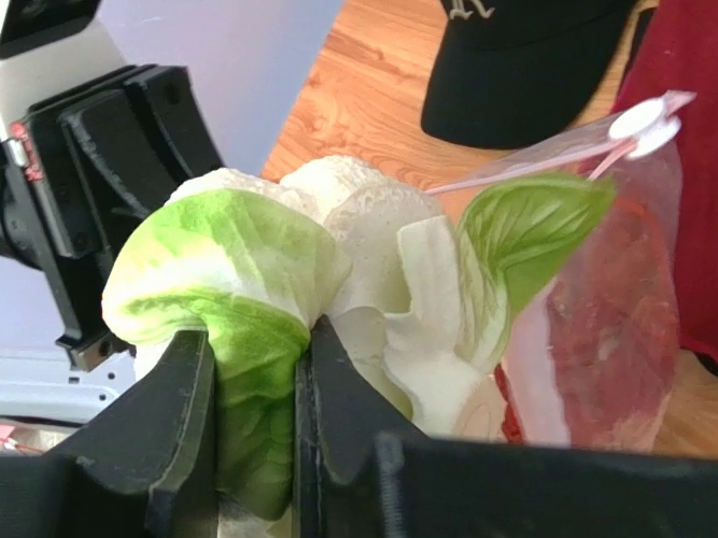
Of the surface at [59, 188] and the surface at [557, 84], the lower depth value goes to the surface at [59, 188].
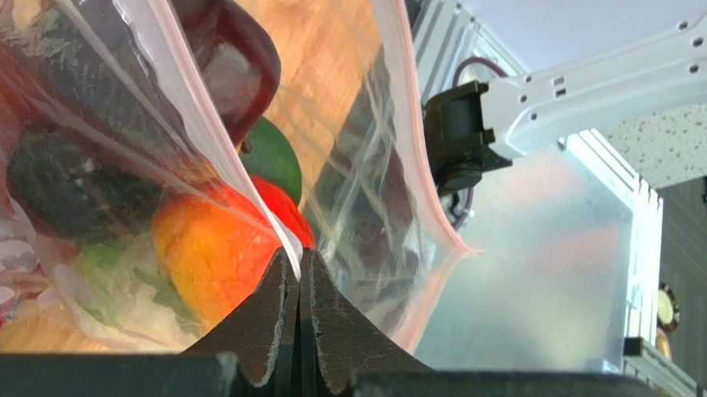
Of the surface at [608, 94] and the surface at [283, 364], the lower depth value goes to the surface at [283, 364].
